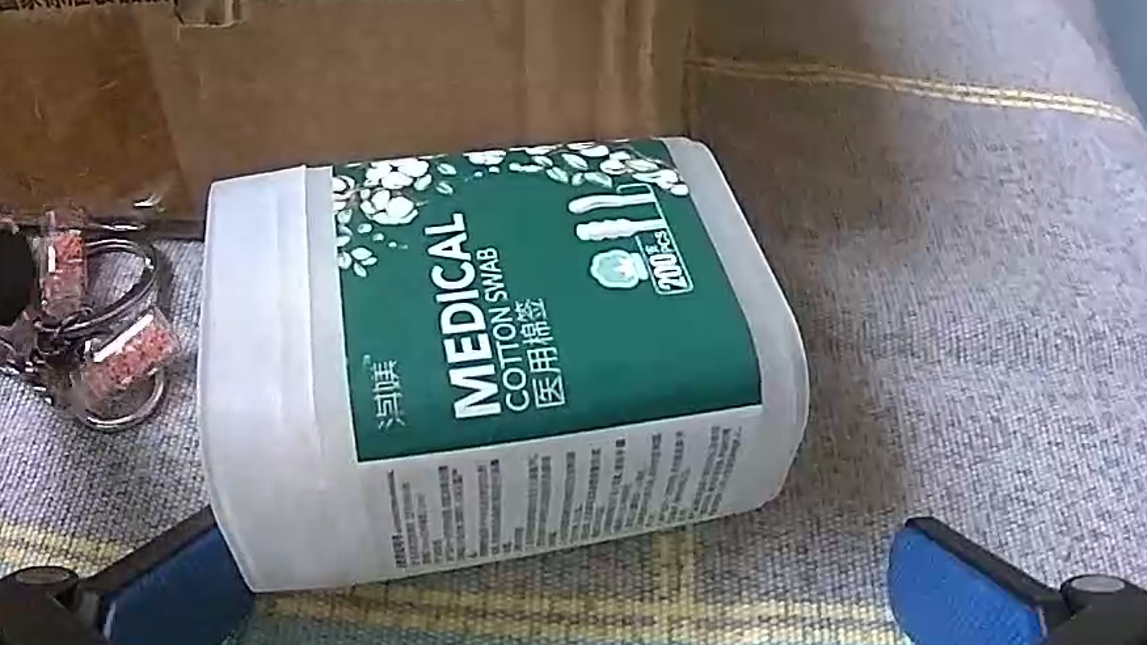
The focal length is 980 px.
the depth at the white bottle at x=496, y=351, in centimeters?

It's roughly 12.7cm from the lens.

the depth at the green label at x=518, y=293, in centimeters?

It's roughly 13.4cm from the lens.

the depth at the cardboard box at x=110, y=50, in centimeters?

It's roughly 16.3cm from the lens.

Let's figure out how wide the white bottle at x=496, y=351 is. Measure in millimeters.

Around 82mm, I'd say.

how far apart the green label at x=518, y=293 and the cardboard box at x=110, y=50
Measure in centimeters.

About 9.6cm apart.

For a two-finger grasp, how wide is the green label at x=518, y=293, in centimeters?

Around 5.4cm across.

